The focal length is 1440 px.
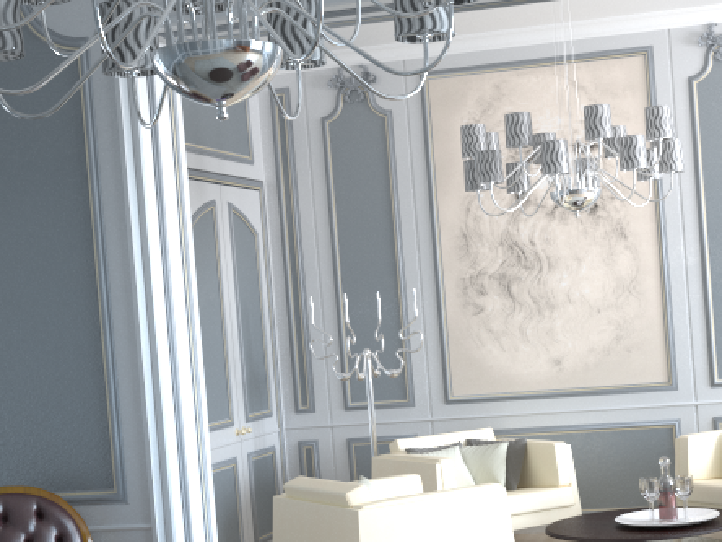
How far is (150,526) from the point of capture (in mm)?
4514

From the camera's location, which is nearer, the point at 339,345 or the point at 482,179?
the point at 482,179

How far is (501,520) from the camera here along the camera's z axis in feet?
18.5

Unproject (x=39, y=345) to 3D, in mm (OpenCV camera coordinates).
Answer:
(-1004, 238, 4641)

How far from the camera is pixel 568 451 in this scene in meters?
7.15

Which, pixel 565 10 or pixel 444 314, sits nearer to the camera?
pixel 565 10

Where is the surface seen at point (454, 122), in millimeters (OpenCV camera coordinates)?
(519, -815, 7989)

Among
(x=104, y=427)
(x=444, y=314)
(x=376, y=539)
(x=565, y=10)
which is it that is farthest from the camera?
(x=444, y=314)

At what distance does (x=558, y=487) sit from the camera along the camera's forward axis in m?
7.11

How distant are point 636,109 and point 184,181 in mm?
3566

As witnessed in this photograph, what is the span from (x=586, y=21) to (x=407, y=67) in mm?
1033

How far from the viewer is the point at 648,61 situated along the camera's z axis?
7.65 m

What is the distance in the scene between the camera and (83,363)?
4595 millimetres

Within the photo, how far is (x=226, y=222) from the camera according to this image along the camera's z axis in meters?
7.76

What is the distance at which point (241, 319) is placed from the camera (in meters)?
7.84

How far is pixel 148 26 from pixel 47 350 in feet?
6.17

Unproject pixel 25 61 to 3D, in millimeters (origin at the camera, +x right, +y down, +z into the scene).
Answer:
(-1040, -651, 4657)

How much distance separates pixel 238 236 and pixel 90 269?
10.9 ft

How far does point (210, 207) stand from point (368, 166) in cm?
103

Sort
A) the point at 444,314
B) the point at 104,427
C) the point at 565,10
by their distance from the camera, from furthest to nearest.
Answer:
the point at 444,314, the point at 565,10, the point at 104,427

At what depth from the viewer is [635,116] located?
7680mm

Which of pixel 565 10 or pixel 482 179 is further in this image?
pixel 565 10

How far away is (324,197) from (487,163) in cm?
218
